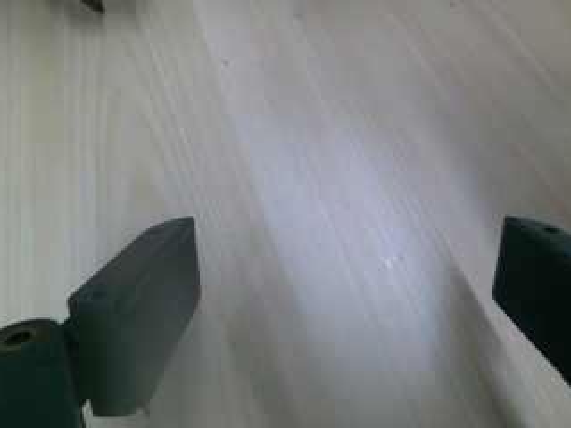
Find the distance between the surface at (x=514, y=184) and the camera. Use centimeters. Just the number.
12.6
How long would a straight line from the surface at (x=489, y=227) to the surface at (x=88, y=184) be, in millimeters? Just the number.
136
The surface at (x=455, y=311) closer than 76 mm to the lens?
Nope
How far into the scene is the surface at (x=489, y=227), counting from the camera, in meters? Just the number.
0.121
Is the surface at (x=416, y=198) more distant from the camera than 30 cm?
Nope
